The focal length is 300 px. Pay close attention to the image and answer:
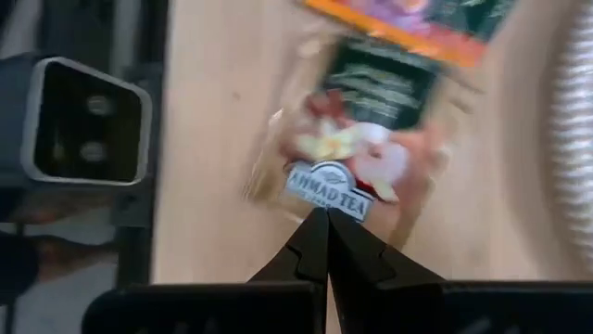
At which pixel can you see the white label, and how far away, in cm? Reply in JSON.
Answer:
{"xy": [323, 186], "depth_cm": 11.2}

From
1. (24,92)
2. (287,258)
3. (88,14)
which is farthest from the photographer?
(88,14)

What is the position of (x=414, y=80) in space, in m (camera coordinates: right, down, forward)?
(0.040, -0.031, 0.108)

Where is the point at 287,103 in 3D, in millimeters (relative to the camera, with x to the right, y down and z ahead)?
(-6, -26, 122)

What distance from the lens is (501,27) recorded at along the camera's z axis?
0.102m

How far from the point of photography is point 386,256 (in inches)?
2.66

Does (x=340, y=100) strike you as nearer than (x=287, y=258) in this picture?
No

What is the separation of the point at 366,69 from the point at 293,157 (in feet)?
0.142

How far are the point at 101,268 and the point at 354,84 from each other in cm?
14.0

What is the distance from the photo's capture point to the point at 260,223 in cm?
12.1

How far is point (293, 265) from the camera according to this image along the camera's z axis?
0.064 meters

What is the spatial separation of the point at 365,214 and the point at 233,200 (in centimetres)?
5.5

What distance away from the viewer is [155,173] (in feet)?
0.456

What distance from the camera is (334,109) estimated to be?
0.376ft

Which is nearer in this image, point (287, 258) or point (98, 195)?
point (287, 258)

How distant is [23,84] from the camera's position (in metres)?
0.095

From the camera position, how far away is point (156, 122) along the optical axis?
0.462 feet

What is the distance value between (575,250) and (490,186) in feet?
0.095
